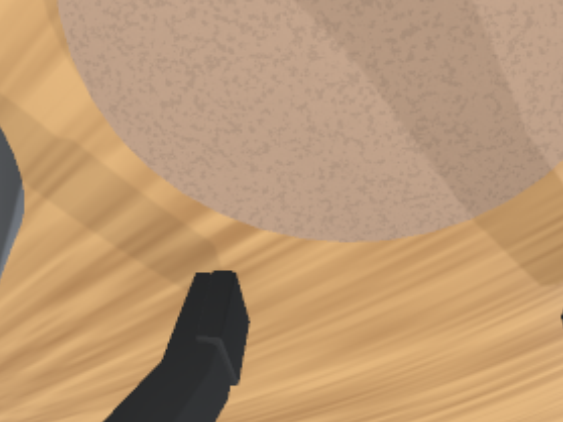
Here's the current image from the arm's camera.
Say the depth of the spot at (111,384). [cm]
17.0 centimetres.
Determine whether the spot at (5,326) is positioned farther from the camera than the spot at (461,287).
Yes.
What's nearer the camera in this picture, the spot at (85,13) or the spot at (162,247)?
The spot at (85,13).
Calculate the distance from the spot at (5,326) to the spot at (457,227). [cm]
14.4 centimetres.
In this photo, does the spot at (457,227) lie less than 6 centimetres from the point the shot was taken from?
No.
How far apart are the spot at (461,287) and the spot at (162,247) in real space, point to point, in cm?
7.0 centimetres.
